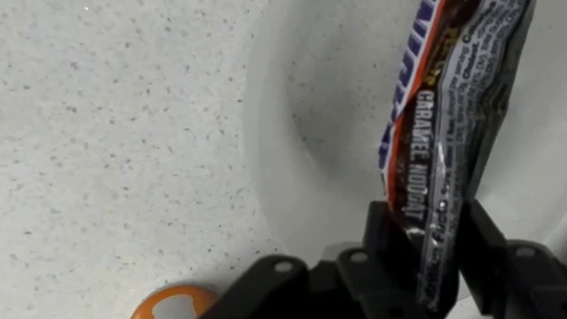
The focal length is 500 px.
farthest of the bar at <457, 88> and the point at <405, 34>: the point at <405, 34>
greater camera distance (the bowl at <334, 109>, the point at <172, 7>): the bowl at <334, 109>
